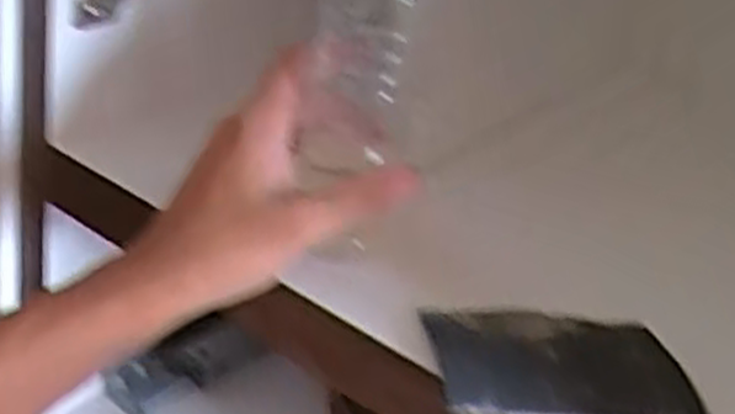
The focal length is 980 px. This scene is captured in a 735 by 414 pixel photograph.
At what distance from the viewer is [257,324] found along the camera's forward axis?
469 mm

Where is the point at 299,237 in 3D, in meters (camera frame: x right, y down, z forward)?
(-0.030, 0.013, 0.439)

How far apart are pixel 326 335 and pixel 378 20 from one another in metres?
0.15

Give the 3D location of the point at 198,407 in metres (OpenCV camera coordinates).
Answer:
(-0.119, 0.141, 0.690)

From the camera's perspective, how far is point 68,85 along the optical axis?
57.0cm

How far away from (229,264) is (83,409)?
0.940 ft

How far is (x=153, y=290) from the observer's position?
1.396 feet

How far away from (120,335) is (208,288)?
0.145 ft

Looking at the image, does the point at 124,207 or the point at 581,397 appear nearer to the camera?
the point at 581,397

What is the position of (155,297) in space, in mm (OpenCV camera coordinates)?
(-93, 40, 425)

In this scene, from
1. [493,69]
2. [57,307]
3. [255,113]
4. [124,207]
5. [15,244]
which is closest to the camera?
[57,307]

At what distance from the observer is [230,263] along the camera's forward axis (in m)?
0.43

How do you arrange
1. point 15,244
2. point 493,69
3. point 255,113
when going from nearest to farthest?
point 255,113 → point 15,244 → point 493,69

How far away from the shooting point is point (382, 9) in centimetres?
45.9

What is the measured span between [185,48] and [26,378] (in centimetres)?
34.1

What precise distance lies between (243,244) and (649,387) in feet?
0.62

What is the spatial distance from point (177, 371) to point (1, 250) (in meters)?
0.17

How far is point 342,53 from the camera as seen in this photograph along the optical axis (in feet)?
1.49

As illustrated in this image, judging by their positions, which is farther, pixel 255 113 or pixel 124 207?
pixel 124 207

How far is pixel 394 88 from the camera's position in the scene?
441mm

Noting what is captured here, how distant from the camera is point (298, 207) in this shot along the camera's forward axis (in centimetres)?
43.9

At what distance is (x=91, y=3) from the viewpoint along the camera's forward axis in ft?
1.72

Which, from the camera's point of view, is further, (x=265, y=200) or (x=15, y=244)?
(x=15, y=244)
